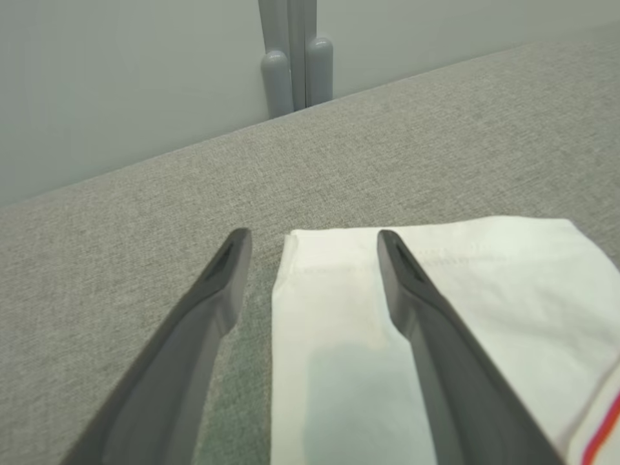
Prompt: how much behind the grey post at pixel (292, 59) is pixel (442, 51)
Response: ~3.5 inches

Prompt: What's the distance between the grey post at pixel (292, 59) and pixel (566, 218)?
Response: ~16.4 inches

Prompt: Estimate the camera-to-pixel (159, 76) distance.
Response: ~15.5 inches

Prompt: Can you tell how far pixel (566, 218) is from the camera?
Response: ~5.5 inches

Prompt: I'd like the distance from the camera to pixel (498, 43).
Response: ~22.3 inches

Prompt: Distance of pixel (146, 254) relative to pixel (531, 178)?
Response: ~7.2 inches

